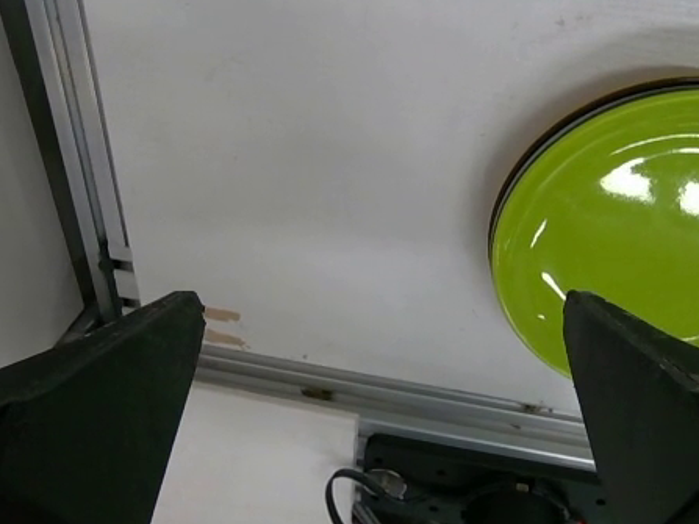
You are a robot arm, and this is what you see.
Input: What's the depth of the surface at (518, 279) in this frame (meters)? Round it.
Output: The surface at (518, 279) sits about 0.27 meters away.
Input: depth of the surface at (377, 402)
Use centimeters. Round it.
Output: 37 centimeters.
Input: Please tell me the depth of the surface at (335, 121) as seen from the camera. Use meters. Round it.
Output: Maybe 0.27 meters.
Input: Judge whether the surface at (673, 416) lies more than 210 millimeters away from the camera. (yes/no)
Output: no
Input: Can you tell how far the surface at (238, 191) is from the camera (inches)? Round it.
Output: Roughly 12 inches from the viewpoint.
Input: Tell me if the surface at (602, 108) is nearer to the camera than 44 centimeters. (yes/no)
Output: yes
